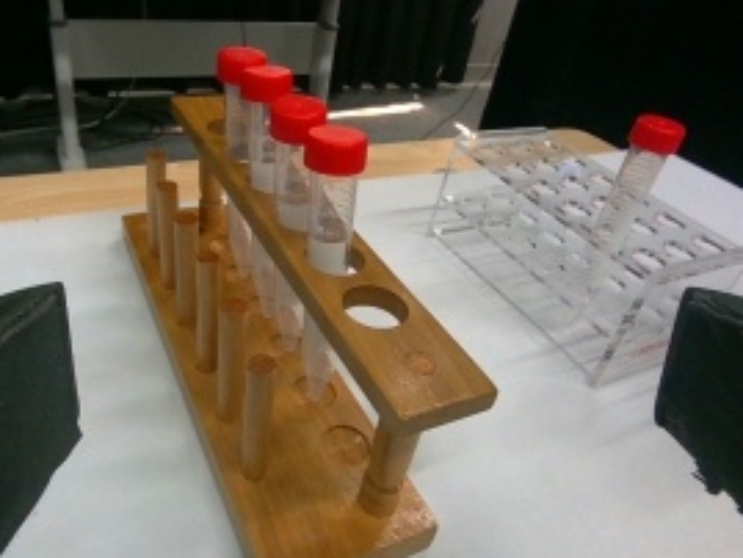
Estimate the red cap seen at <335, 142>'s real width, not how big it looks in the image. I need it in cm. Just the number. 1.9
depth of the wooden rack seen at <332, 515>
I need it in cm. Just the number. 21.6
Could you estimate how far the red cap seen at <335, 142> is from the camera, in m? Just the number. 0.192
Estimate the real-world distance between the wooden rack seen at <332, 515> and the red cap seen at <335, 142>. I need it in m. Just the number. 0.131
